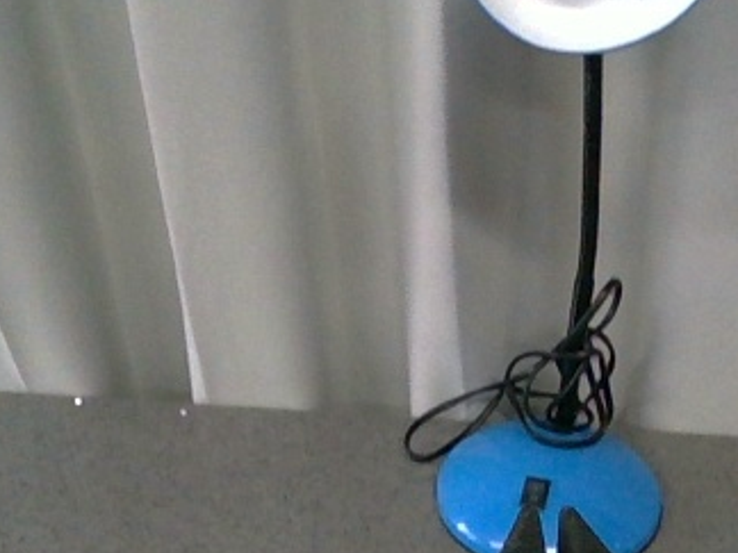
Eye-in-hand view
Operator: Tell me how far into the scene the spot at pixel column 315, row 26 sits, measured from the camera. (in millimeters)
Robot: Roughly 564 millimeters.
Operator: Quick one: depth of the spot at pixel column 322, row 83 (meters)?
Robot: The spot at pixel column 322, row 83 sits about 0.582 meters away.
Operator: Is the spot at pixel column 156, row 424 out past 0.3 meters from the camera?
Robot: Yes.
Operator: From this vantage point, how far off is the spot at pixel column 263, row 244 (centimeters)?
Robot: Depth: 59.7 centimeters.
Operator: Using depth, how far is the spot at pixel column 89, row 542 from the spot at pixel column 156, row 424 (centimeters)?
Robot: approx 12.0 centimeters
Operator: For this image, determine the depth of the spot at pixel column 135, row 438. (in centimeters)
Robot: 63.1 centimeters.
